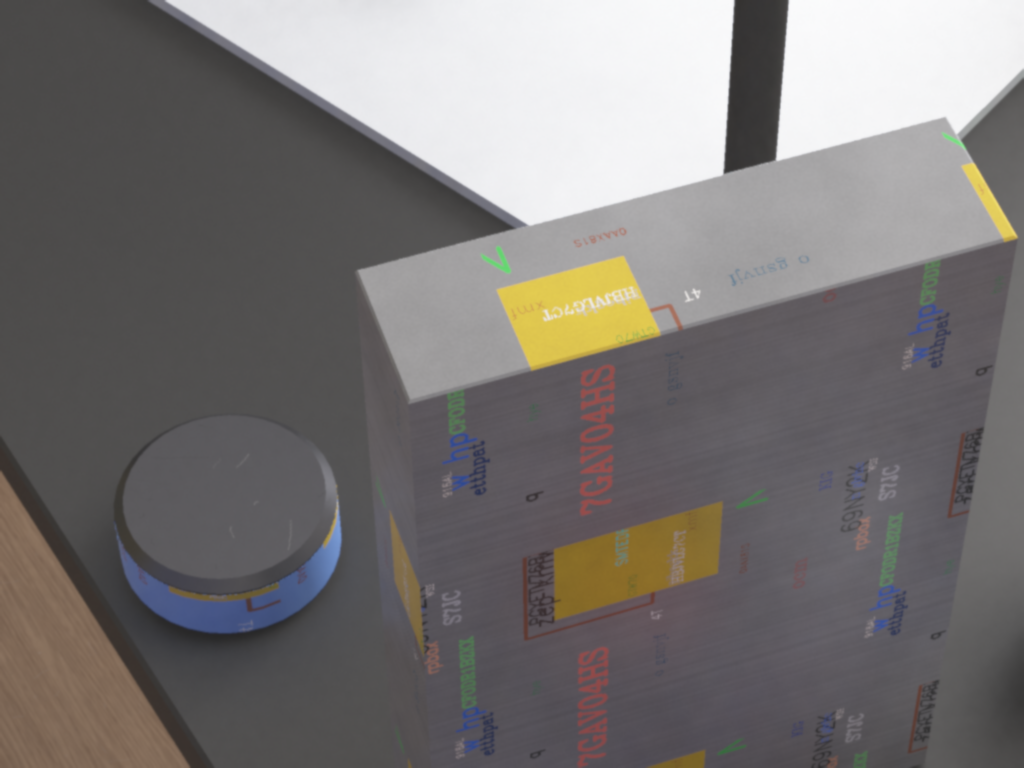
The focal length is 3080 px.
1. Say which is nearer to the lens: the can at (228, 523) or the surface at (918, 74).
can at (228, 523)
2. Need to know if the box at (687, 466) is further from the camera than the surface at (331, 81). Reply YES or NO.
NO
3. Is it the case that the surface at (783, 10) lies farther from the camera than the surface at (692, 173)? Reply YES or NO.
NO
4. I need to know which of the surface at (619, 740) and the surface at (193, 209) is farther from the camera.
surface at (193, 209)
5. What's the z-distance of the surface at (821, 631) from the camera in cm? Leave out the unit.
103.3
